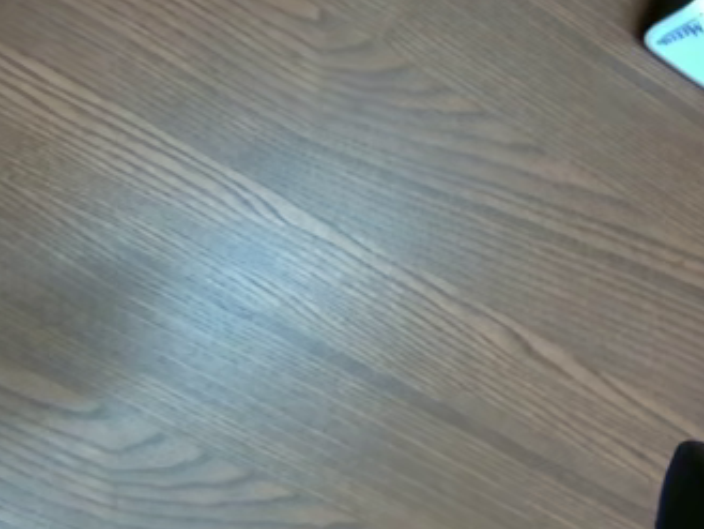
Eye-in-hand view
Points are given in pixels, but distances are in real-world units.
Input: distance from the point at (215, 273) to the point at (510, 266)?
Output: Approximately 0.21 meters
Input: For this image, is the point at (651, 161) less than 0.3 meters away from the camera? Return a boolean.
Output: False
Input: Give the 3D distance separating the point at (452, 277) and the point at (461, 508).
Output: Approximately 0.15 meters
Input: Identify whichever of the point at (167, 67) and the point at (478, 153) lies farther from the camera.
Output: The point at (478, 153)
